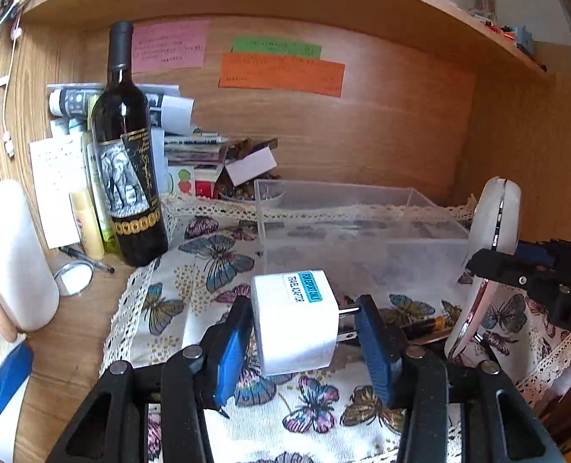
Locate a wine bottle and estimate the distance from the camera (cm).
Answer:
(128,165), 23.0 cm

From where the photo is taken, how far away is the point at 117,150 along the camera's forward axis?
8.53 inches

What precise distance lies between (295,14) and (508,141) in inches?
17.55

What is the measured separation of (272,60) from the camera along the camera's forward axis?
1.172 feet

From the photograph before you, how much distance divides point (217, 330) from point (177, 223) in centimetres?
29.3

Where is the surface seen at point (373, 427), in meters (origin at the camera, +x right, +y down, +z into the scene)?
(0.062, 0.145, 0.142)

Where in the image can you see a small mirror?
[72,278]

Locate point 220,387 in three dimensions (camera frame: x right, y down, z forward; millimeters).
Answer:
(-21, 47, 68)

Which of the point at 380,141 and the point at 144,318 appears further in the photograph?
the point at 380,141

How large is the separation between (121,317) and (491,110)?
0.697 metres

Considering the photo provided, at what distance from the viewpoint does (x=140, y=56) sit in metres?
0.309

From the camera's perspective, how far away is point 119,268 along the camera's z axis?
286mm

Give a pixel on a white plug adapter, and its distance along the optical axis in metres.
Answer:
(294, 321), 0.093 metres

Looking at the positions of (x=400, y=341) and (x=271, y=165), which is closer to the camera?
(x=400, y=341)

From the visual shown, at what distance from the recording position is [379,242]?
0.763 feet

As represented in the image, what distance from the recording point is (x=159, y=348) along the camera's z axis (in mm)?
188

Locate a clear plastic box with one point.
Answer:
[356, 233]

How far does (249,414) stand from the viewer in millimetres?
152

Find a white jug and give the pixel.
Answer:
[10,254]

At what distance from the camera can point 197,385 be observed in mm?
65

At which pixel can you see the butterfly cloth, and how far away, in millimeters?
(304,407), 161 millimeters

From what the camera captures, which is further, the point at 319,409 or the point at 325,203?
the point at 325,203

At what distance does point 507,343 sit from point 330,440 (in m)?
0.233
